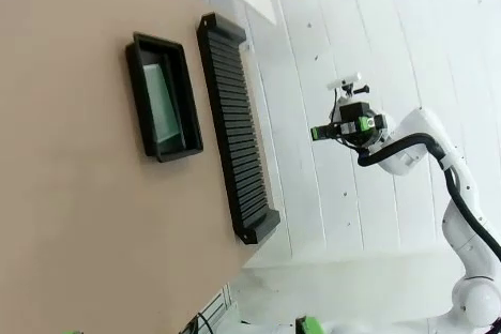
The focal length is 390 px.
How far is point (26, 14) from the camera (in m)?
0.35
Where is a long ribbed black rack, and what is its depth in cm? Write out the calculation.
Pixel: (239, 128)
Edges: (217, 14), (260, 242)
Span in the image = √((260 − 217)² + (242 − 14)²) = 232 px
Physical span ≈ 47.0 cm
Depth = focal length × physical span / span in the image = 390 × 47.0 / 232 = 79.0 cm
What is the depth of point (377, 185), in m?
1.74
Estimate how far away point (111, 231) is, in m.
0.46
